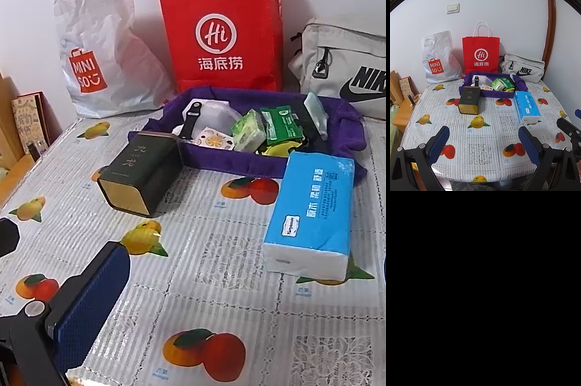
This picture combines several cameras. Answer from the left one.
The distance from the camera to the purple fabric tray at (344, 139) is 41.1 cm.
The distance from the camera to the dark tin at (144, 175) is 40.8 cm.
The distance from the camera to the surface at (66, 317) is 7.6 cm.
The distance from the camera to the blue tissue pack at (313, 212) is 30.2 cm.
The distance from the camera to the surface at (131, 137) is 51.7 cm.
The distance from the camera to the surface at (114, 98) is 62.4 cm.
